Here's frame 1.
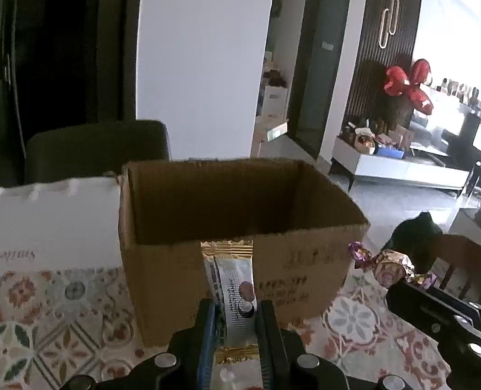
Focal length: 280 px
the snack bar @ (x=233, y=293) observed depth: 12.0 centimeters
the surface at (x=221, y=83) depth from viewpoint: 129.9 centimeters
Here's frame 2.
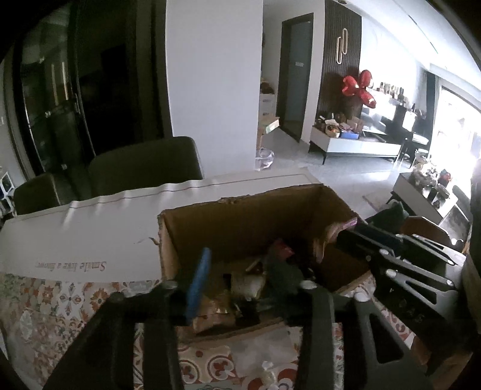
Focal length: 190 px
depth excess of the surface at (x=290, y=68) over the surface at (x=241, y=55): 152.1 centimeters
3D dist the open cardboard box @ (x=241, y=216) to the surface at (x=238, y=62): 112.9 centimeters
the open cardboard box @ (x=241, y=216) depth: 24.1 centimeters
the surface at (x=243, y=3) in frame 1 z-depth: 110.8 centimeters
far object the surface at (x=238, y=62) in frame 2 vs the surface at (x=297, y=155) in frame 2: the surface at (x=297, y=155) in frame 2
